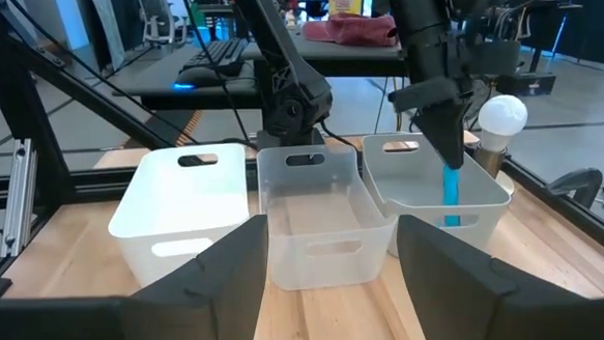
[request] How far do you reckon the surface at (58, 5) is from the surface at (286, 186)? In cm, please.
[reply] Estimated: 502.4 cm.
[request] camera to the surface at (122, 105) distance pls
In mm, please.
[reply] About 791 mm.
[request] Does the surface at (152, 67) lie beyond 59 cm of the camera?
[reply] Yes
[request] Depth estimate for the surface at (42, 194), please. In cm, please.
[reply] I'd estimate 47.3 cm.
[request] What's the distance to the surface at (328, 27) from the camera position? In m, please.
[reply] It's roughly 0.893 m from the lens.
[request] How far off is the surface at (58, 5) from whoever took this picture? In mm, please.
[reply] Around 4069 mm.
